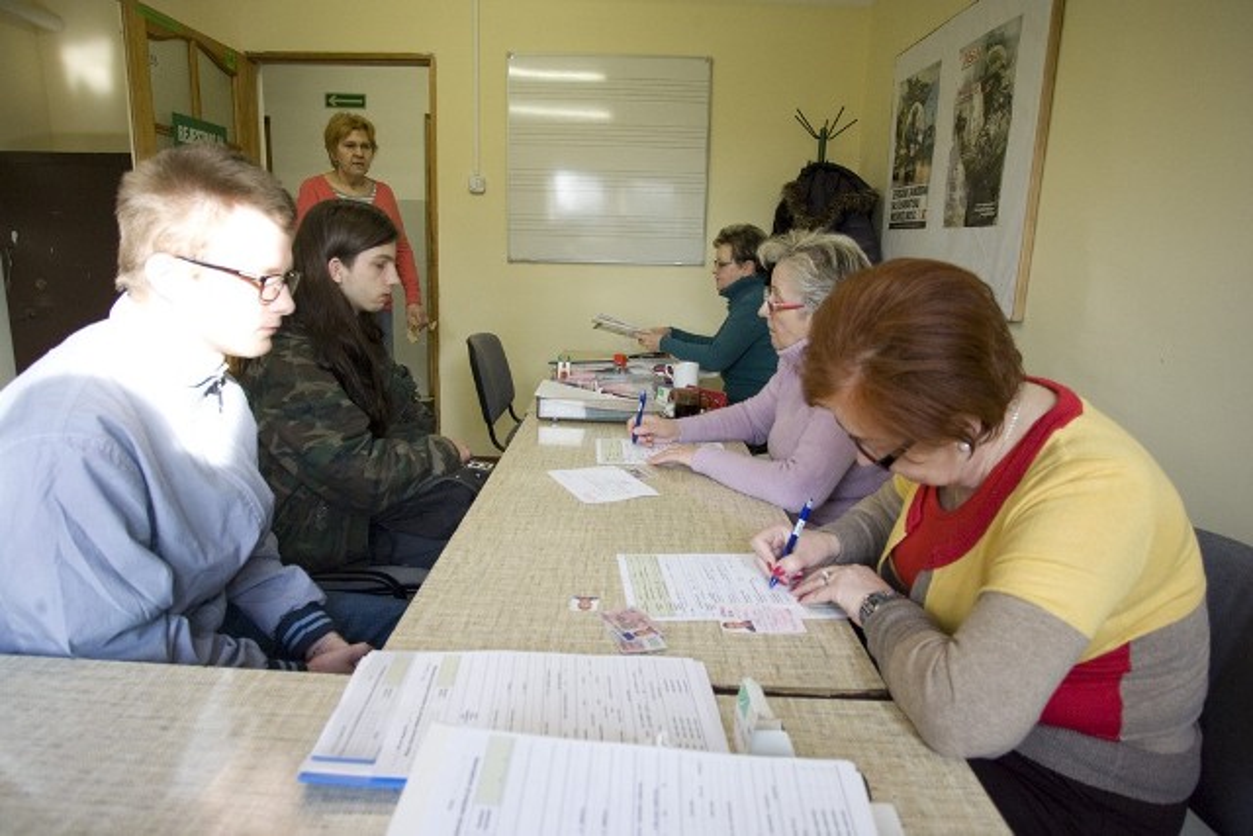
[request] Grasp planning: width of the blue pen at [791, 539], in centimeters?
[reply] I'd estimate 0.9 cm.
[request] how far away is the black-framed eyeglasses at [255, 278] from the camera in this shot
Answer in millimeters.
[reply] The depth is 932 mm.
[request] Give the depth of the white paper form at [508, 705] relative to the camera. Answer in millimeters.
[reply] Its depth is about 677 mm.
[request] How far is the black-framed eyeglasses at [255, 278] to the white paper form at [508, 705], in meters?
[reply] About 0.511 m.
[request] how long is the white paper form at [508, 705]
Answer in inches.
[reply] 10.9 in or so.
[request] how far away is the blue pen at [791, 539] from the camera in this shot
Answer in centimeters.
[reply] About 97.3 cm.
